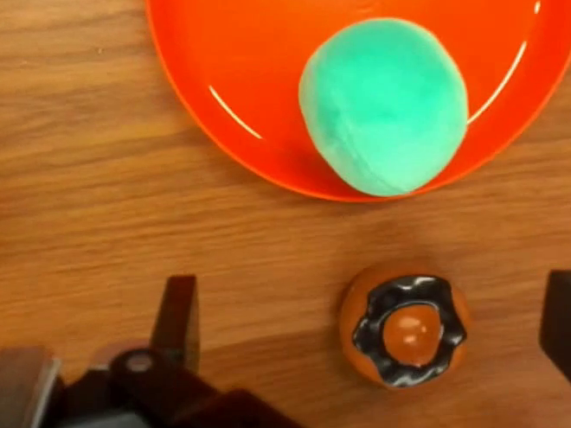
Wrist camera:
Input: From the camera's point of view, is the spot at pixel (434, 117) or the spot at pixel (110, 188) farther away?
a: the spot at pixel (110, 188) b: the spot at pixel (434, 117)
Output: a
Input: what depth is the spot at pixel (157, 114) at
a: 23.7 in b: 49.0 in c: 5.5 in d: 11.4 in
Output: d
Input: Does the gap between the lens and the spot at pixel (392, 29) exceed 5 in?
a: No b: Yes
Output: b
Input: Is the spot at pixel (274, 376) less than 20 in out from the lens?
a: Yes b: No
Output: a
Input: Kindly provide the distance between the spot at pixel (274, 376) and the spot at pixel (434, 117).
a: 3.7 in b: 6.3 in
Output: b
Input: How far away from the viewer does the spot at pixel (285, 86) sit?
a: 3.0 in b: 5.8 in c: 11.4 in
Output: c
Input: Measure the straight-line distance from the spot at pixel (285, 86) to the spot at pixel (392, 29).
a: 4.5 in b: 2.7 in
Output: b
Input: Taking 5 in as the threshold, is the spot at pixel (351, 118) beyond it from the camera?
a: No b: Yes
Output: b
